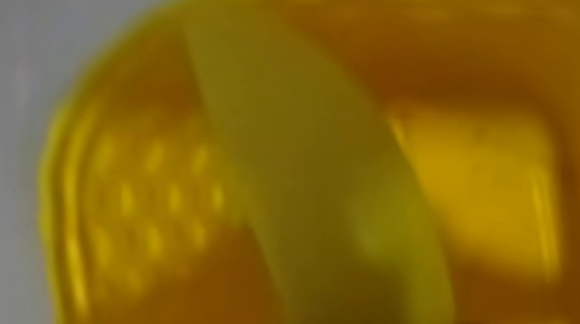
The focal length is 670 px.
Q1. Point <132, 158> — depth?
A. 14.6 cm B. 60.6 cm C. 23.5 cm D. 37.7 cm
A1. C.

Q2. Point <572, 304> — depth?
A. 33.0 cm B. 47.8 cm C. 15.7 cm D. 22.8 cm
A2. D.

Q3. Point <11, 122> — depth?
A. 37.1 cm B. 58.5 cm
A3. A.

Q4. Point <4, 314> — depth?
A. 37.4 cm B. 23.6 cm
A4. A.

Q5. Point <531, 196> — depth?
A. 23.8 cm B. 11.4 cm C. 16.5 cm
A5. A.

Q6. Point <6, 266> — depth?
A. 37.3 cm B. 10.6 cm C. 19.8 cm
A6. A.

